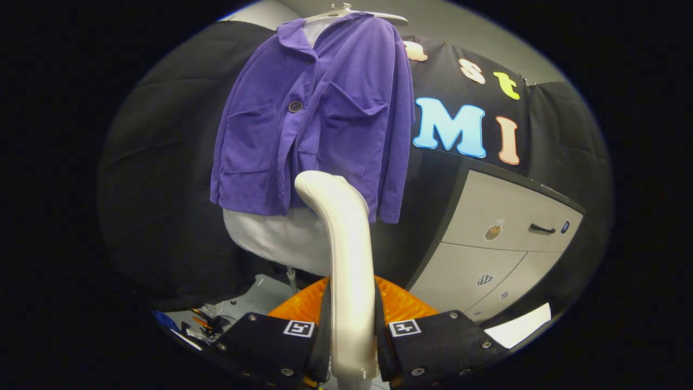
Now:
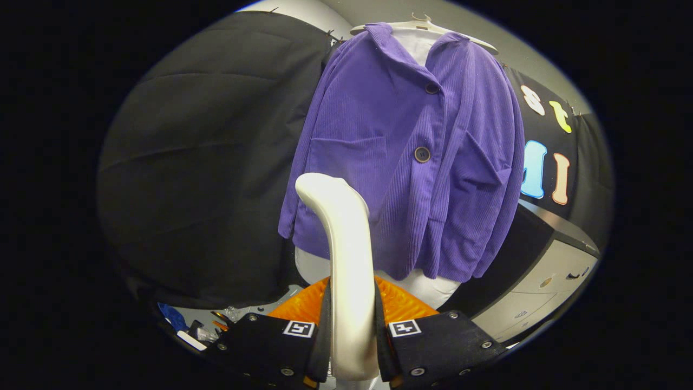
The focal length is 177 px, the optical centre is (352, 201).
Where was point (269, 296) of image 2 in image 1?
[237, 288]
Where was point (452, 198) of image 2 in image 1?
[324, 135]
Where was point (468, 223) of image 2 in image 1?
[347, 156]
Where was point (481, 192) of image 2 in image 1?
[357, 128]
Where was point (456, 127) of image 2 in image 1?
[321, 81]
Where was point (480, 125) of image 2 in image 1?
[351, 76]
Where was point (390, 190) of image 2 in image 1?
[274, 139]
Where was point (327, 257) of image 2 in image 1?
[241, 209]
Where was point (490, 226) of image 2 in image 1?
[375, 157]
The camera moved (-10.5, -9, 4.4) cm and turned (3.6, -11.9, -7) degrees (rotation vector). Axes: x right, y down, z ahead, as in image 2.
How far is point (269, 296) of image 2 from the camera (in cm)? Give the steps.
Same point in image 1: (237, 288)
Lens distortion: too large to triangulate
Depth by eye: about 99.4 cm
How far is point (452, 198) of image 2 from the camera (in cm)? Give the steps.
Same point in image 1: (324, 135)
Lens distortion: too large to triangulate
Depth by eye: about 20.7 cm
